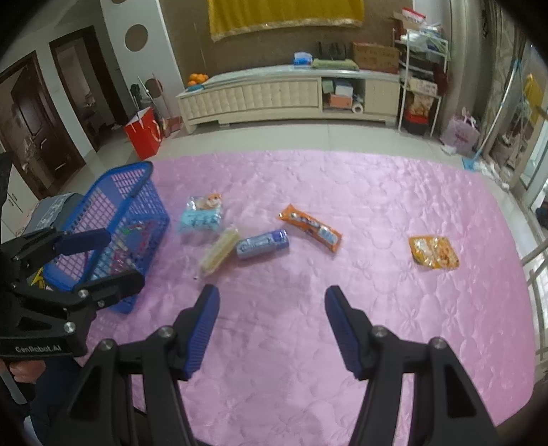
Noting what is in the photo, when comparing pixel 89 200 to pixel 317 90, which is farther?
pixel 317 90

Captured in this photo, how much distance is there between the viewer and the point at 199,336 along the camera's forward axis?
7.8cm

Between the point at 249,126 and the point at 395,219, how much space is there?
4.968 ft

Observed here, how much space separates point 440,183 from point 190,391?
59.5 cm

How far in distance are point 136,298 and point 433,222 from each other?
1.775 feet

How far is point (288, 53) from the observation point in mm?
1376

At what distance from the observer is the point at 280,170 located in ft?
1.50

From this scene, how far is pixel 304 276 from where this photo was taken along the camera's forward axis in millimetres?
297

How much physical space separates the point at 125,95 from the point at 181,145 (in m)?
2.28

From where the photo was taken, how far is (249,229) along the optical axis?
0.37 meters

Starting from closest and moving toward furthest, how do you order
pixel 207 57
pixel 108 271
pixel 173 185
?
pixel 108 271, pixel 173 185, pixel 207 57

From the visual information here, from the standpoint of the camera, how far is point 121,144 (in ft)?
6.76

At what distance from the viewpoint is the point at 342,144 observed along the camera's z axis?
4.209 feet

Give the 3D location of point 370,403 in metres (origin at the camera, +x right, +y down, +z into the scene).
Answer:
(0.027, 0.048, 0.039)

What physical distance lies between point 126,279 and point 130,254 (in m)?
0.22

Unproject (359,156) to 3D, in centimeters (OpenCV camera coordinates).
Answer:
(19.6, -15.5, 46.0)

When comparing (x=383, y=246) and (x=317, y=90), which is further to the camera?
(x=317, y=90)

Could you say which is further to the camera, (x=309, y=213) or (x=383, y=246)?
(x=309, y=213)

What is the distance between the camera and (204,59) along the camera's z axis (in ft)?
4.80

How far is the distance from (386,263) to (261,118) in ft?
5.08

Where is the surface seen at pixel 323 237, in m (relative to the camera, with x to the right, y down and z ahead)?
(0.073, 0.021, 0.313)

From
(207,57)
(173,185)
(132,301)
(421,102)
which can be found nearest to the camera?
(132,301)

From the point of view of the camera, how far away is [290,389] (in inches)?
7.87
